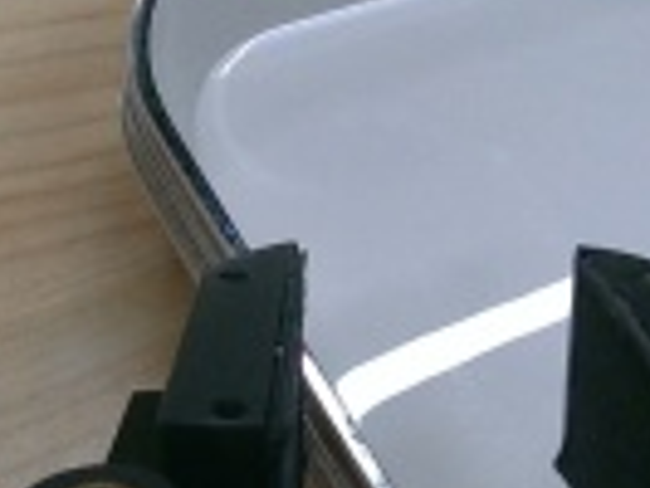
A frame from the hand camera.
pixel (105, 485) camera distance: 68 mm
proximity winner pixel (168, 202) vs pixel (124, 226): pixel (168, 202)
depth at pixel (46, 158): 154 mm
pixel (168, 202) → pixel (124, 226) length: 34 mm
